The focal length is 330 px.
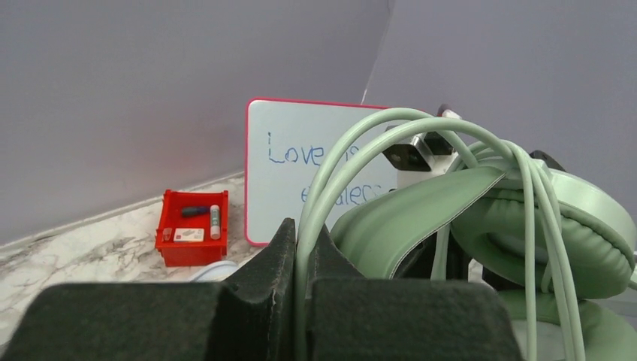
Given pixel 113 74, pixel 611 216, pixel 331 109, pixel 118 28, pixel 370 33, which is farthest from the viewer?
pixel 370 33

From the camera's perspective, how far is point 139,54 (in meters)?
0.523

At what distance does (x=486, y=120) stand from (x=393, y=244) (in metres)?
0.733

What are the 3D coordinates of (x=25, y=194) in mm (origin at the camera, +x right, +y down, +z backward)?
(-511, 17, -555)

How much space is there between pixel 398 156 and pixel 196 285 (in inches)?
11.09

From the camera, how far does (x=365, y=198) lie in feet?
2.375

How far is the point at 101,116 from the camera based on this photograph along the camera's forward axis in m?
0.549

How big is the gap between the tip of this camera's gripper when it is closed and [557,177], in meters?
0.140

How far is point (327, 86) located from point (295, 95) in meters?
0.101

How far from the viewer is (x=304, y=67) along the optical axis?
0.766m

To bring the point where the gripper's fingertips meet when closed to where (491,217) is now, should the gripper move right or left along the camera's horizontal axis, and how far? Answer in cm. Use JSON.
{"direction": "right", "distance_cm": 10.9}

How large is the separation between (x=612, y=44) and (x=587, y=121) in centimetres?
13.1

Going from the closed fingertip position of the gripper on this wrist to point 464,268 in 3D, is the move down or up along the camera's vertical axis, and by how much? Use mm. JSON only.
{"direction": "down", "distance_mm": 52}

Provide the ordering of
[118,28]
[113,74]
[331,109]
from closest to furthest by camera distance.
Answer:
[118,28] → [113,74] → [331,109]

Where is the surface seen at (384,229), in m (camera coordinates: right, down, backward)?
(0.024, 0.017, -0.126)

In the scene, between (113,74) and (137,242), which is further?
(137,242)

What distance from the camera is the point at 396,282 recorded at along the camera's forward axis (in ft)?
0.111

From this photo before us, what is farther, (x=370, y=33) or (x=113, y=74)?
(x=370, y=33)

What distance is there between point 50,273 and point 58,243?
0.065 meters

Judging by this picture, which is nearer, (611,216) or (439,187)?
(439,187)

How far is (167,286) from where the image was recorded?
0.034 metres

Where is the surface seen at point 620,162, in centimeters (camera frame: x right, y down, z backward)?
(54.2, -3.9, -58.2)

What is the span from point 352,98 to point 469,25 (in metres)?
0.358

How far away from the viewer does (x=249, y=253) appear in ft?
2.202

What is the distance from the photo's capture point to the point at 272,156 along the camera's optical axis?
0.667 m

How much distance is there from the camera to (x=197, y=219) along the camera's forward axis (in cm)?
69.7

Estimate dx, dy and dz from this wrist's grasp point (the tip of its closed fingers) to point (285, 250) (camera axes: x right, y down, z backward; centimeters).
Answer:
(-0.4, 0.2, 4.8)
